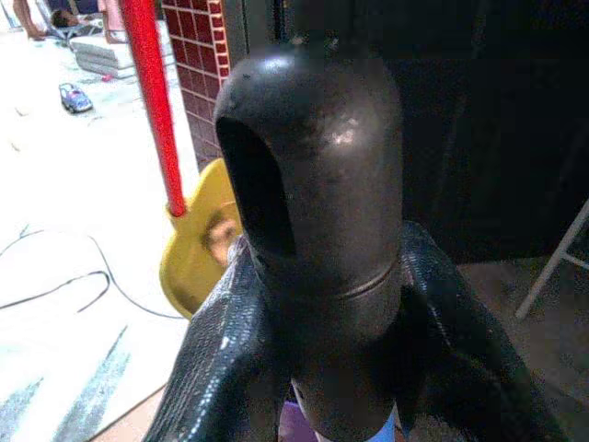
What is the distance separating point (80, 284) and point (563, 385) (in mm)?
1304

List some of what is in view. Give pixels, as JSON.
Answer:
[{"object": "red handle", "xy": [152, 101]}]

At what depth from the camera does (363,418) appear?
0.256ft

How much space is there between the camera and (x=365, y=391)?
0.073 meters

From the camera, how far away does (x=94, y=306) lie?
3.516 feet

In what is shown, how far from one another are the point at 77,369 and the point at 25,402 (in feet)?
0.380

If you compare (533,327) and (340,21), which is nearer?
(340,21)

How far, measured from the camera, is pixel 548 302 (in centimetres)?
99.7

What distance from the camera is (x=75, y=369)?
923mm

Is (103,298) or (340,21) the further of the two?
(103,298)

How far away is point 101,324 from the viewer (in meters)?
1.020

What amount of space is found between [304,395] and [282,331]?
2.2 centimetres

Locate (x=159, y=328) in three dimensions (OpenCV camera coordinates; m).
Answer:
(-0.361, 0.305, 1.002)

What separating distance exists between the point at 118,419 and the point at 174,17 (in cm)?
84.5

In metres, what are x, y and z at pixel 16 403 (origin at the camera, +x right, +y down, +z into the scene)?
(-0.643, 0.438, 0.868)

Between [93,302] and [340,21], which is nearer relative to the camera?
[340,21]

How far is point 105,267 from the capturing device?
118.5cm

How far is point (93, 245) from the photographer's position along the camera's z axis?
1.269m
